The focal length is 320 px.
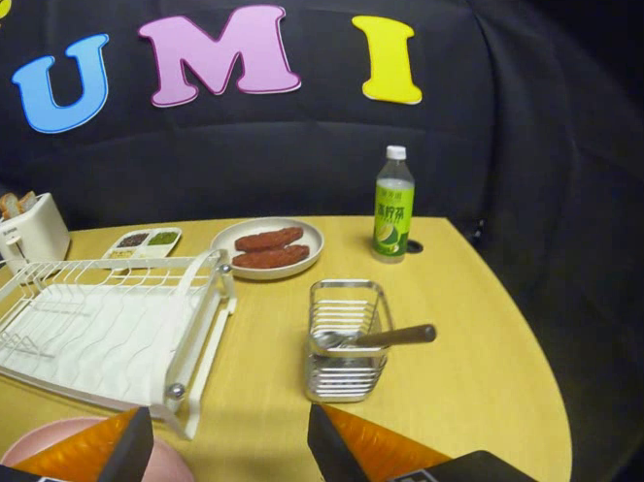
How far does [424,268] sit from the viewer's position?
527mm

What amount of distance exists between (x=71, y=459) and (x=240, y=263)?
0.46 metres

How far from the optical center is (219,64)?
58.9 cm

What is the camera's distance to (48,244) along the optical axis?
0.47 m

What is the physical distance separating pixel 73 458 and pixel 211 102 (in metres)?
0.75

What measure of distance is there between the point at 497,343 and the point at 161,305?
1.602 ft

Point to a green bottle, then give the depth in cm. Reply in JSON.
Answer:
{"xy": [393, 207], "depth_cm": 48.1}

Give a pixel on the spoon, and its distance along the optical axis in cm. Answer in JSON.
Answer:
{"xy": [379, 337], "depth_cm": 24.9}

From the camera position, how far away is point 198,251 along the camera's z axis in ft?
1.87

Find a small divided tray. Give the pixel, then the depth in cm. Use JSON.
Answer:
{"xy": [146, 241], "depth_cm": 59.1}

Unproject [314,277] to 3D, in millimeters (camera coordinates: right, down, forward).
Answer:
(-11, 66, 498)

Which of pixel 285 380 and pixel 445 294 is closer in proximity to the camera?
pixel 285 380

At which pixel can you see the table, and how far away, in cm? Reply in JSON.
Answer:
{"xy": [476, 379], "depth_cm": 31.4}

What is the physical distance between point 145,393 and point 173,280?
256 millimetres

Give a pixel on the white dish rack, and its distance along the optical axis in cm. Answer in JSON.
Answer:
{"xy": [97, 326], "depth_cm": 35.8}

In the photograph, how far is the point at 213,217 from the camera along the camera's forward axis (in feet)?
2.54

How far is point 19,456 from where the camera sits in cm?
12.3

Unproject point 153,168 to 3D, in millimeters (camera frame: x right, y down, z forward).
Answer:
(-394, -220, 685)

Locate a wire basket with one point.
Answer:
(345, 355)

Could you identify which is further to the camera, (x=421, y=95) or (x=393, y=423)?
(x=421, y=95)

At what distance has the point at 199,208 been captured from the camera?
75.6cm

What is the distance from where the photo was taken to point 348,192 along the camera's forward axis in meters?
0.79

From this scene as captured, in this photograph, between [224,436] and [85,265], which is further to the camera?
[85,265]
